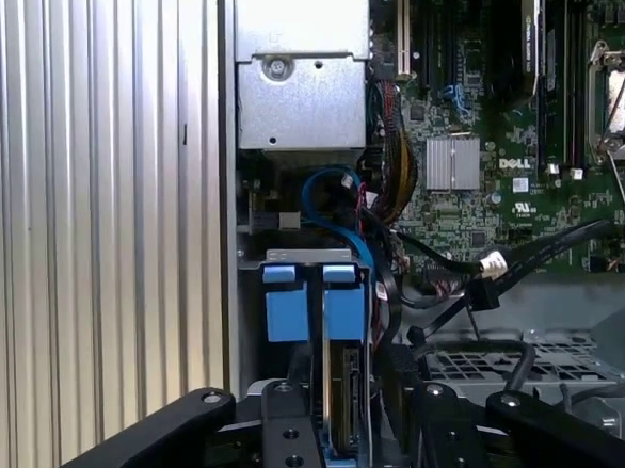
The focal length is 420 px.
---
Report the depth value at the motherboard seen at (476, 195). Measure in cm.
35.0
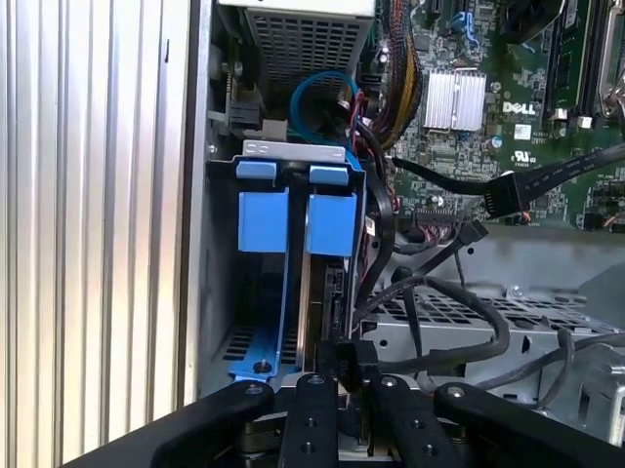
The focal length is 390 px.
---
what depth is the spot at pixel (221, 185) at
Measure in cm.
17.7
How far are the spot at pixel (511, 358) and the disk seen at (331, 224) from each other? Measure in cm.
15.4
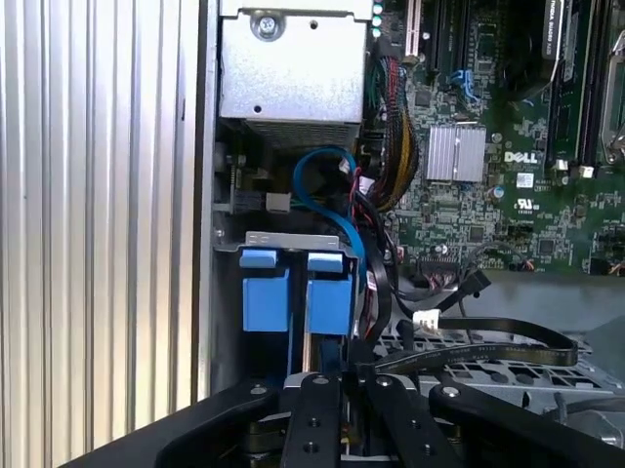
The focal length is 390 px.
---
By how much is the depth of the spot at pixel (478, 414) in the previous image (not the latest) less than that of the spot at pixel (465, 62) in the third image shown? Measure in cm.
20.2
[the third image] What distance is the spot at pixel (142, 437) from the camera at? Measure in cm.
8.5
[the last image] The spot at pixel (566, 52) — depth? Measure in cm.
28.7
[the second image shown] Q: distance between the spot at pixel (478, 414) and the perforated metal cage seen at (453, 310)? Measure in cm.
19.1
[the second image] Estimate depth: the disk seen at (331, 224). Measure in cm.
17.0
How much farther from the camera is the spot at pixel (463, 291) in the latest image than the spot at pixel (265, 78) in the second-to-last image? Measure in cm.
8.0
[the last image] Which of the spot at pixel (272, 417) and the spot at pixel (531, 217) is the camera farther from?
spot at pixel (531, 217)
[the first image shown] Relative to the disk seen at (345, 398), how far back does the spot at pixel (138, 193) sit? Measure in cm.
15.0
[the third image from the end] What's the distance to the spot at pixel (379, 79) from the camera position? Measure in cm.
27.8
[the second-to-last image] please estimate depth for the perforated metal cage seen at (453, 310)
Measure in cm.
27.4
